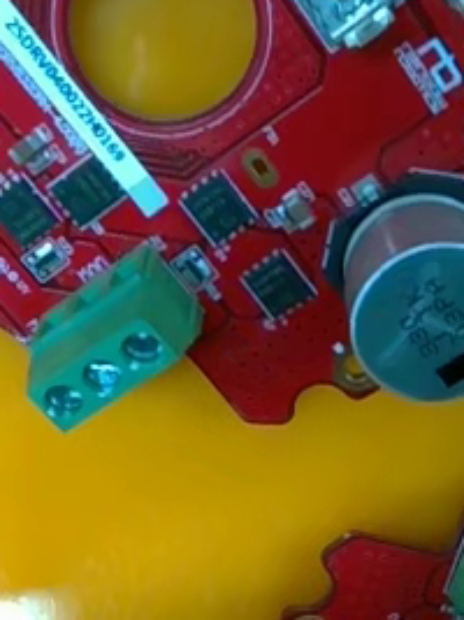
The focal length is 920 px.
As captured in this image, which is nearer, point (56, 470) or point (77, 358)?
point (77, 358)

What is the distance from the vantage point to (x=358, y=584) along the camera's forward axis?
11.7 centimetres

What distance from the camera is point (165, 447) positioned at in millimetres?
112

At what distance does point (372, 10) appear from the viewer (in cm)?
8.5

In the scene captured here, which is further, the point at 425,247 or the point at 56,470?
the point at 56,470

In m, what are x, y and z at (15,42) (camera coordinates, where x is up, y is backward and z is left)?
(0.026, -0.089, 0.021)

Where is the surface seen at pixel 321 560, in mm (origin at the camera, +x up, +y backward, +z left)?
(-32, -117, -12)

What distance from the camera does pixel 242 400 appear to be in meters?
0.105

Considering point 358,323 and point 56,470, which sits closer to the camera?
point 358,323

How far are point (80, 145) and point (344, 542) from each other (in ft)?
0.195

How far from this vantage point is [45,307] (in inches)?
3.99

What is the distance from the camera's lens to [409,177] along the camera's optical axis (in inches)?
3.65

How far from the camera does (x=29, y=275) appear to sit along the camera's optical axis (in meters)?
0.100

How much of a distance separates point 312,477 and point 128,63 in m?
0.055

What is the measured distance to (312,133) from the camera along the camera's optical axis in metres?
0.092

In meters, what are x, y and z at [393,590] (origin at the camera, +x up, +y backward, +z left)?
(-0.036, -0.118, -0.021)

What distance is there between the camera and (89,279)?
100 mm

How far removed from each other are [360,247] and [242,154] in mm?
16

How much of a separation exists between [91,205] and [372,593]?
6.2 centimetres

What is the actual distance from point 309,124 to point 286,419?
0.113 ft

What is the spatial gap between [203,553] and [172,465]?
0.014 m
